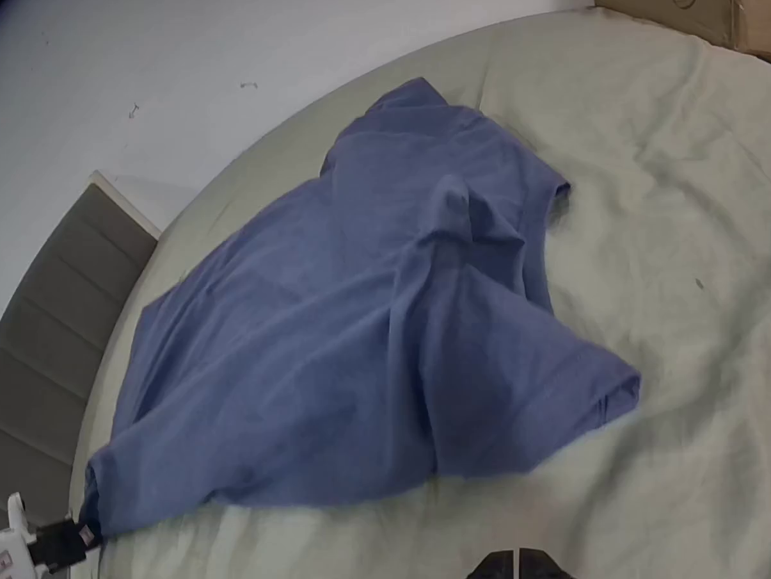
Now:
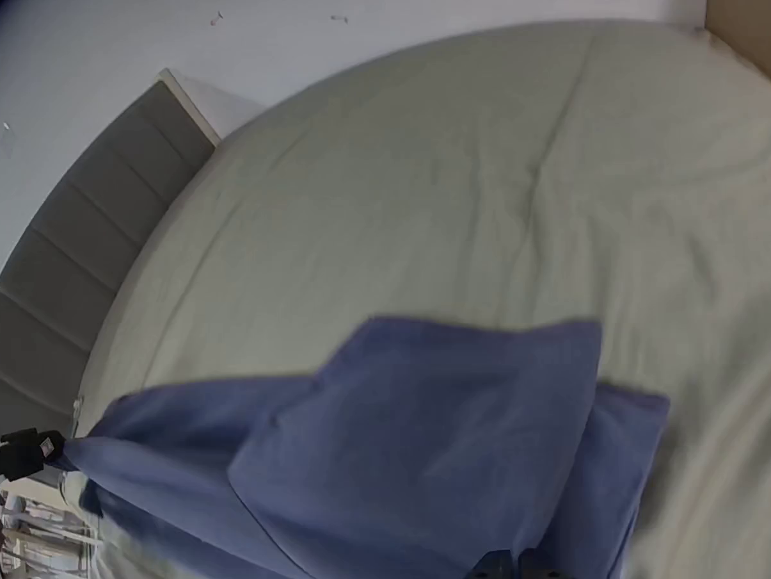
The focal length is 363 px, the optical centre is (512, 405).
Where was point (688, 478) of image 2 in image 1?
[736, 407]
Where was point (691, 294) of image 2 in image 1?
[661, 209]
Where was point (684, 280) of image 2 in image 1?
[649, 198]
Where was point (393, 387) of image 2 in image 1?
[339, 400]
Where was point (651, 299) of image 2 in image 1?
[618, 224]
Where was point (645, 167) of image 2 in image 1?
[572, 116]
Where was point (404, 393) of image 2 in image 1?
[352, 403]
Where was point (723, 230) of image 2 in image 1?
[673, 147]
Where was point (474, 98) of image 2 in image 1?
hidden
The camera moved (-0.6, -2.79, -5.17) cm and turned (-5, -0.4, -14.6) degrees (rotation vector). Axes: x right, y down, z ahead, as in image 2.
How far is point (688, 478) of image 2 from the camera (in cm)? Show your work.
Same point in image 1: (736, 407)
Lens distortion: too large to triangulate
Depth by eye ≈ 18.5 cm
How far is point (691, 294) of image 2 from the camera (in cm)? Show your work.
Same point in image 1: (661, 209)
Lens distortion: too large to triangulate
Depth by eye ≈ 22.4 cm
